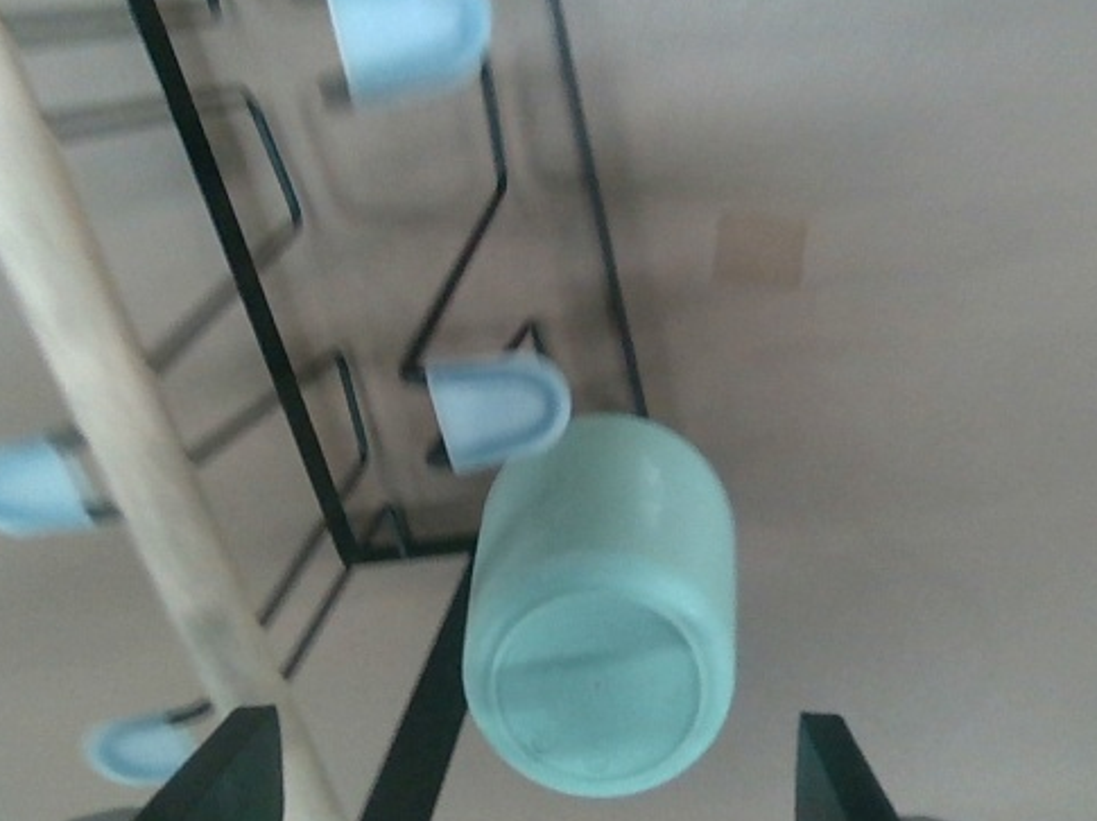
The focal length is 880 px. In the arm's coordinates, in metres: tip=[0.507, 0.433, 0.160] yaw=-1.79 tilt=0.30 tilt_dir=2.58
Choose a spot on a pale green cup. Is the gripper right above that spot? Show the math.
Pale green cup: at (602, 607)
Spot straight below the gripper: (568, 630)
Offset right in the image ~ 0.007 m
Offset up in the image ~ 0.007 m
Image right, in the arm's axes = (cos(yaw), sin(yaw)) = (cos(-1.79), sin(-1.79)) = (-0.217, -0.976)
Image up, in the arm's axes = (-sin(yaw), cos(yaw)) = (0.976, -0.217)
Move = offset right * image right + offset up * image up = 0.007 * (-0.217, -0.976) + 0.007 * (0.976, -0.217) = (0.005, -0.008) m
Goal = tip + move = (0.507, 0.433) + (0.005, -0.008) = (0.512, 0.425) m
Length of the move = sqrt(0.005**2 + (-0.008)**2) = 0.009 m
Lined up (within 0.02 m)? 0.009 < 0.02, so yes
